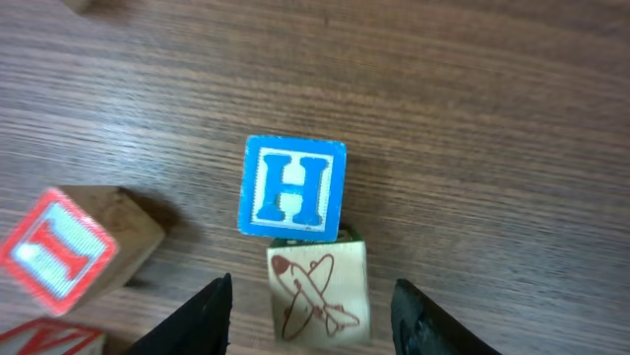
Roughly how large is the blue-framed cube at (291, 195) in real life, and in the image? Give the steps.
Actual span ≈ 3.0 cm
Opposite edges: (287, 238), (297, 138)
Span in the image = √((297 − 287)² + (238 − 138)²) = 100 px
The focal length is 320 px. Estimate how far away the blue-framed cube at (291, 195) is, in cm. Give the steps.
Depth = focal length × actual span / span in the image = 320 × 3.0 / 100 = 9.6 cm
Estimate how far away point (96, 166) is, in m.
0.130
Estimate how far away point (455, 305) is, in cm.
12.4
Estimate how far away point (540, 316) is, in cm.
12.3
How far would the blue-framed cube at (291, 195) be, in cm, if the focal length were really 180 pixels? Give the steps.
Depth = focal length × actual span / span in the image = 180 × 3.0 / 100 = 5.4 cm
